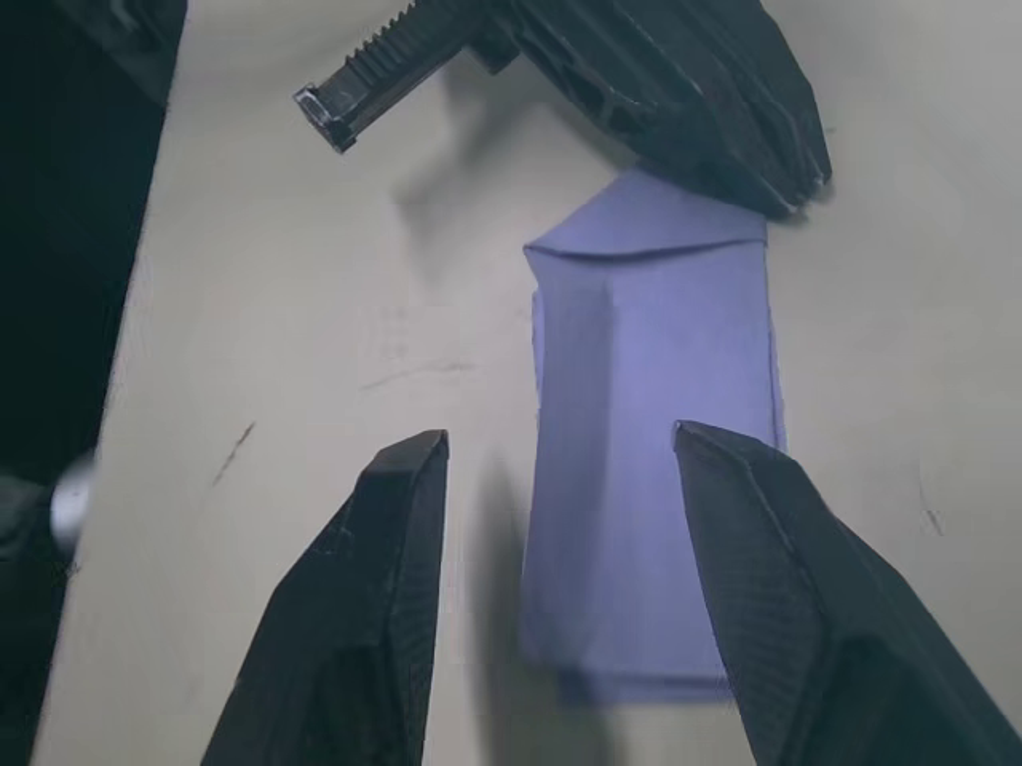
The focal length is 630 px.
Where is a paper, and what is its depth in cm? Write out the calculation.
Pixel: (655, 339)
Opposite edges: (649, 699), (656, 177)
Size in pixels = sqrt((656 - 649)^2 + (699 - 177)^2) = 522 px
Real size: about 10.2 cm
Distance = focal length * real size / size in pixels = 630 * 10.2 / 522 = 12.3 cm
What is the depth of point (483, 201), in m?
0.151
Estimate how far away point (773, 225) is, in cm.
12.7
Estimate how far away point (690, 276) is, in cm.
12.6
